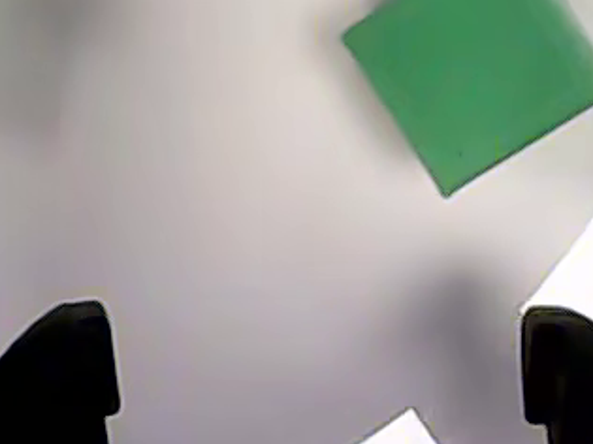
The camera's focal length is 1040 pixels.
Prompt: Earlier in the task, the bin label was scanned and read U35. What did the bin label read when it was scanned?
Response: It read U35.

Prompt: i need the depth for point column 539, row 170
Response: roughly 13.6 cm

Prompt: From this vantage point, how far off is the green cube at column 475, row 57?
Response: roughly 11.8 cm

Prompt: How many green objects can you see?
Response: There is one green object.

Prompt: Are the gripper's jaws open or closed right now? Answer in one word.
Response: Open

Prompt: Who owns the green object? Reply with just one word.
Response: Unknown

